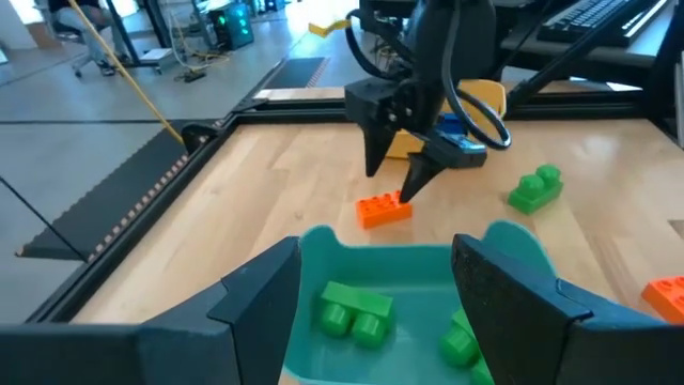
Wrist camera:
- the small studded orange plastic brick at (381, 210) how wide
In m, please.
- 0.034 metres
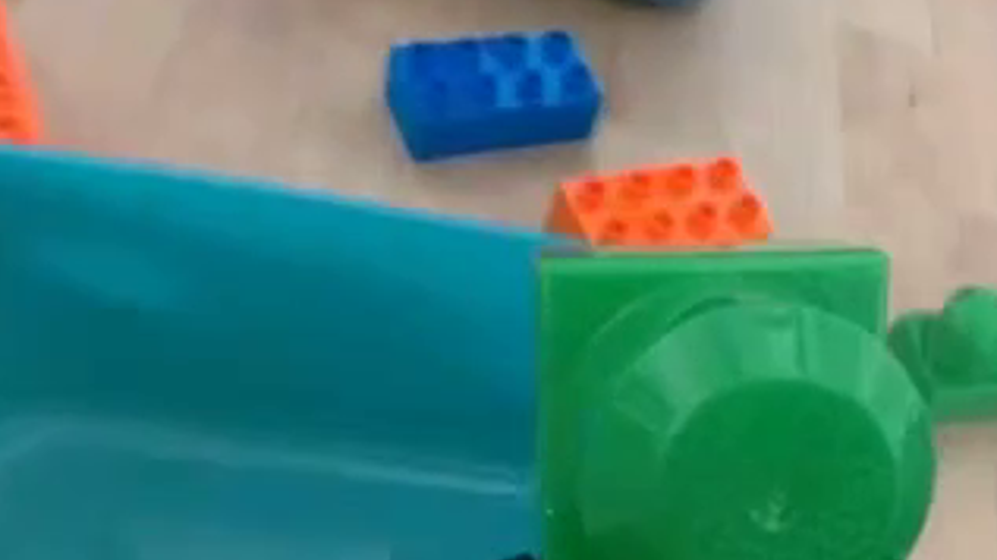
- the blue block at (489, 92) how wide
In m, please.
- 0.037 metres
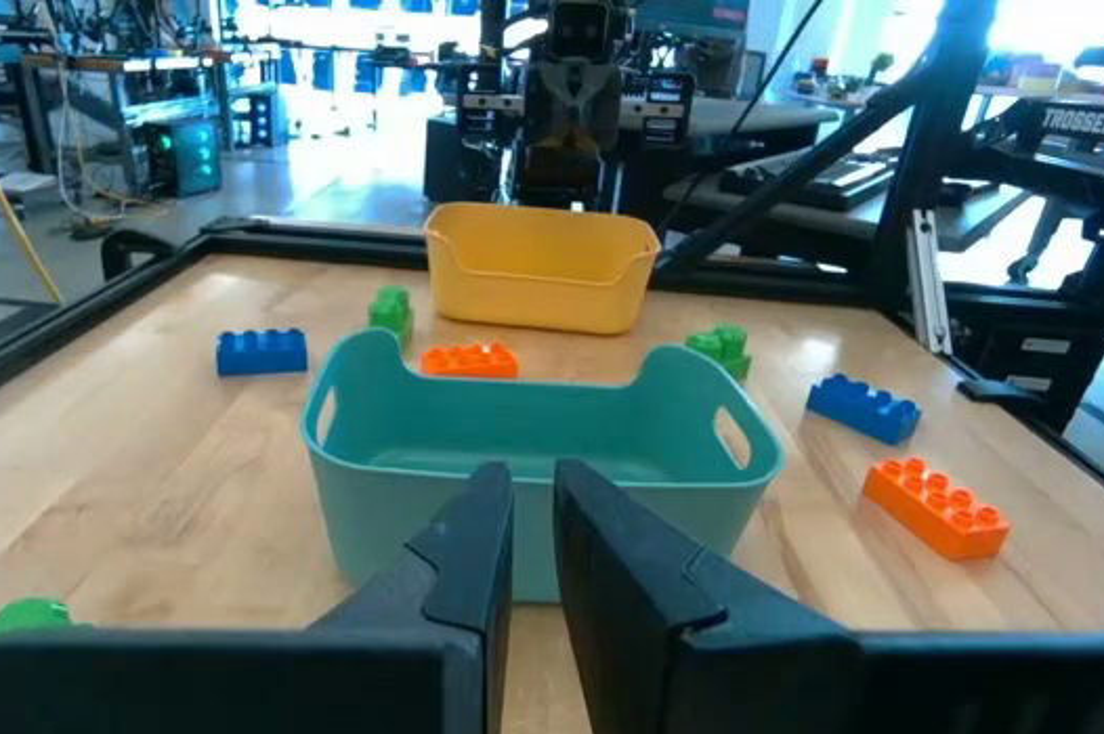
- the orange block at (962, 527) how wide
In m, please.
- 0.033 metres
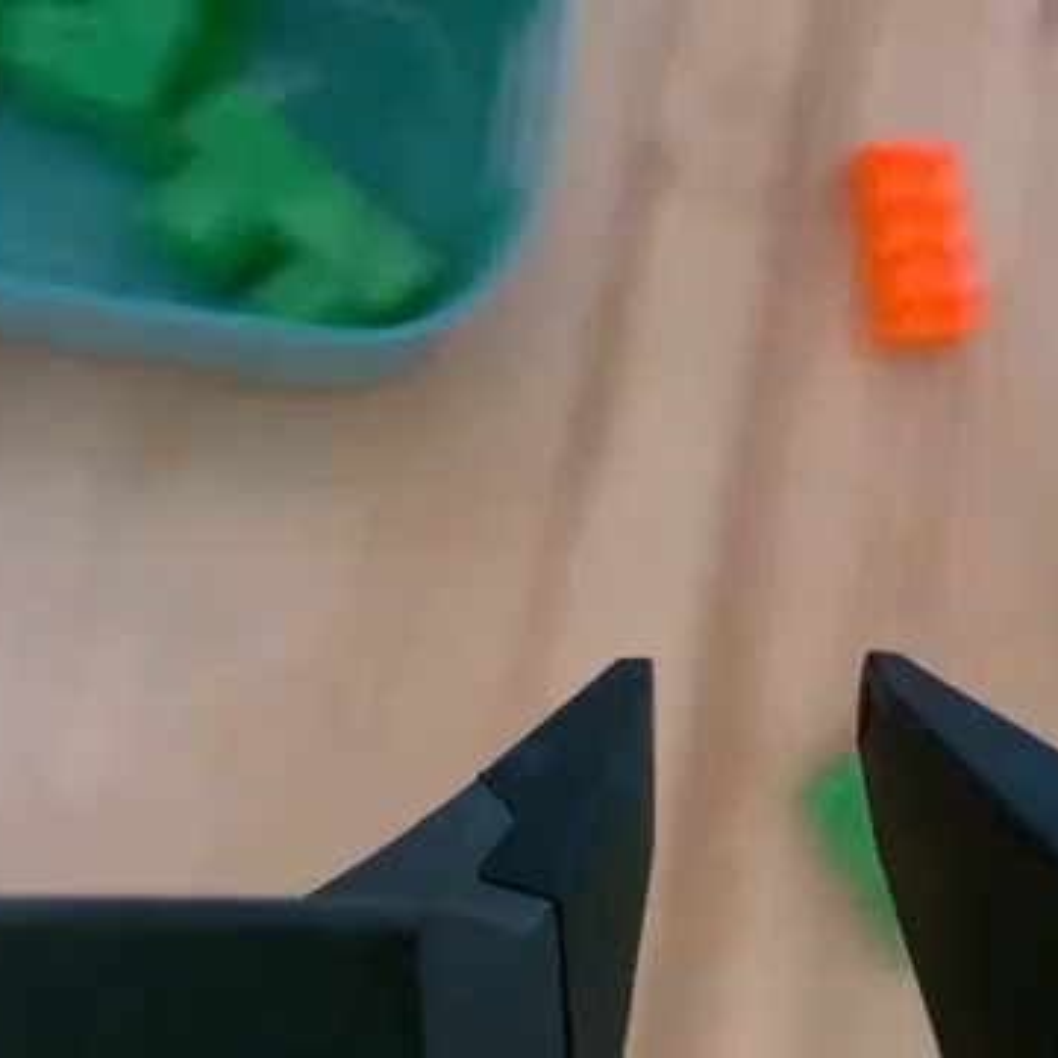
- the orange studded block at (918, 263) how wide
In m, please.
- 0.037 metres
